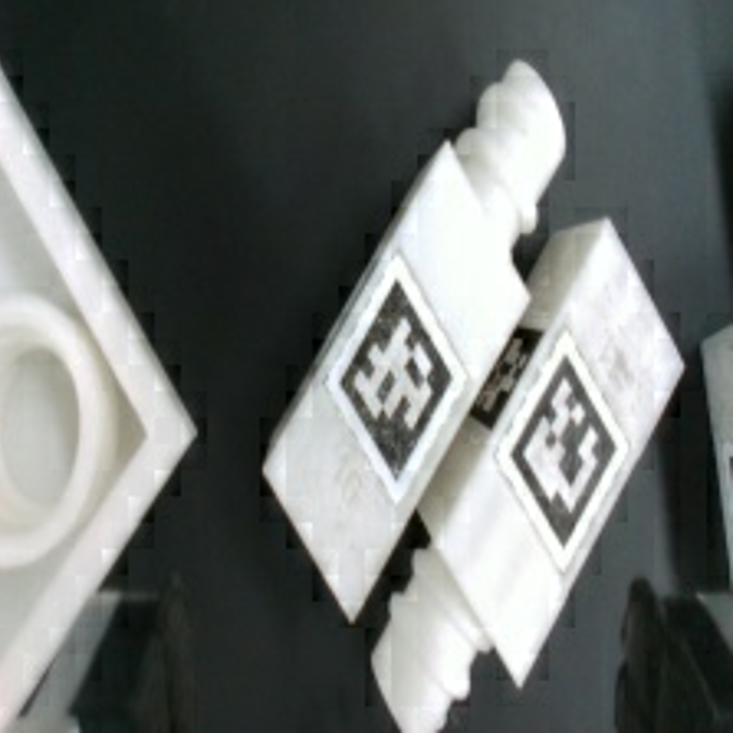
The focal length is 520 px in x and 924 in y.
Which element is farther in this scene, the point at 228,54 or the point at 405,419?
the point at 228,54

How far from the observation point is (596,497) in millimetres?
131

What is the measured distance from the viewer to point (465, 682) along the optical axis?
13.7cm

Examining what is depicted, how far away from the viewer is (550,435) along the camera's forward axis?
0.423ft

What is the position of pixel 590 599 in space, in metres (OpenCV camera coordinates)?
(0.070, 0.041, 0.164)

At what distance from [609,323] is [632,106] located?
5.4 centimetres

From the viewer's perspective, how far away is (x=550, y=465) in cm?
12.9

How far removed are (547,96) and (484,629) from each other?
0.251ft

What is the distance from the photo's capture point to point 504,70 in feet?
0.506

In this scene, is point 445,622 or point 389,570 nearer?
point 445,622

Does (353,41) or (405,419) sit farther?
(353,41)

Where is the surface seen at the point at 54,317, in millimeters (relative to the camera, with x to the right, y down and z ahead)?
(-72, -6, 121)

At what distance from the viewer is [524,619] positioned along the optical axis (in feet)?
0.424

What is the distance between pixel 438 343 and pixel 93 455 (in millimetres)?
82

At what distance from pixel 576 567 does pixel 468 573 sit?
28mm

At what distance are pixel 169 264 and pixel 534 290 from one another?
4.07 inches

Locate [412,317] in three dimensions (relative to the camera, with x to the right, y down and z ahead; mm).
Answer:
(11, -7, 125)

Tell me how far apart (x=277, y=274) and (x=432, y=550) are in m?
0.062

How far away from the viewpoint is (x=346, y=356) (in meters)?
0.123

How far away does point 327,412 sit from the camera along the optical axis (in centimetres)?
12.3

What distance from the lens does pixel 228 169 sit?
0.147 meters
